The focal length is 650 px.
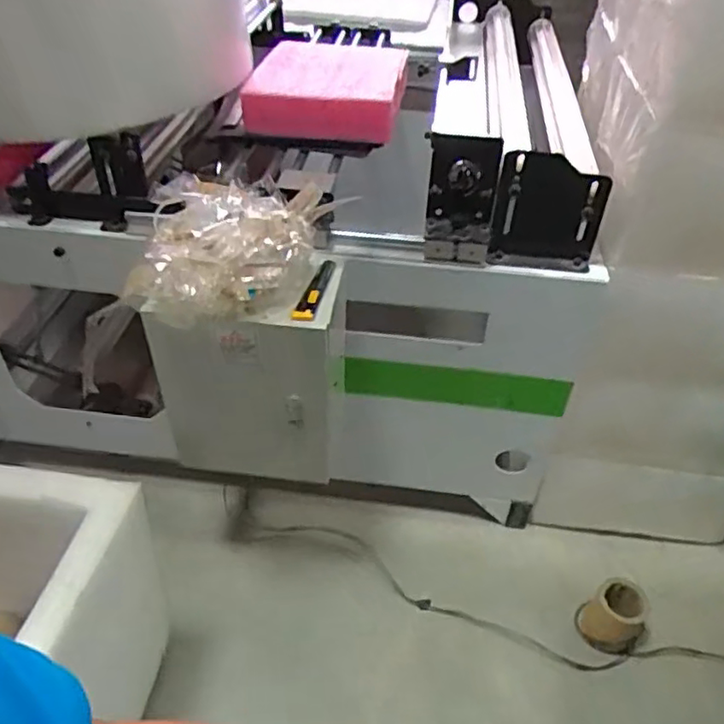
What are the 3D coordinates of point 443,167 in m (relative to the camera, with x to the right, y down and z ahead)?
(0.139, -0.331, 1.104)

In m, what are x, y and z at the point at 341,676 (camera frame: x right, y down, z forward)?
(-0.042, 0.656, 1.351)

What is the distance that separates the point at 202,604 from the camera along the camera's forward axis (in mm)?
1417

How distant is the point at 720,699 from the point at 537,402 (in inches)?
25.91

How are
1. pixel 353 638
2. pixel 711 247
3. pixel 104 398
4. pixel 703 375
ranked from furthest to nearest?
pixel 104 398 > pixel 353 638 > pixel 703 375 > pixel 711 247

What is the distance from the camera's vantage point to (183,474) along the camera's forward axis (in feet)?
5.417

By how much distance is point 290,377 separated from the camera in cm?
108.3

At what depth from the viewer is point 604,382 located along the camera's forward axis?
49.97 inches

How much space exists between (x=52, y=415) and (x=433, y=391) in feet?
3.012

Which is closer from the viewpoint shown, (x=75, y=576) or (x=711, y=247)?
(x=75, y=576)

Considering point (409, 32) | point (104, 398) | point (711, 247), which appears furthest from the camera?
point (409, 32)

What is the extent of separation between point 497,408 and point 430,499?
427 mm

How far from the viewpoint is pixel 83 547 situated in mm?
927

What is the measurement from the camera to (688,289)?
1130mm

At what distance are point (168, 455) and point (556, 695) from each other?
3.349 feet

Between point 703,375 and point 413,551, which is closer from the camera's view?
point 703,375

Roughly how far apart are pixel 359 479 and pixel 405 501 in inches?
9.08

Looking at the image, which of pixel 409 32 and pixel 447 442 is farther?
pixel 409 32

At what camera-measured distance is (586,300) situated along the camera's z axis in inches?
45.89

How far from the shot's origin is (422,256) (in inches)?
44.52

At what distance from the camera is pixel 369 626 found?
142.0 centimetres

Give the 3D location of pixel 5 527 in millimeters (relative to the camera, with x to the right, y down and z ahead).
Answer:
(-509, 236, 926)

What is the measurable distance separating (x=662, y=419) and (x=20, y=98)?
129.9 centimetres
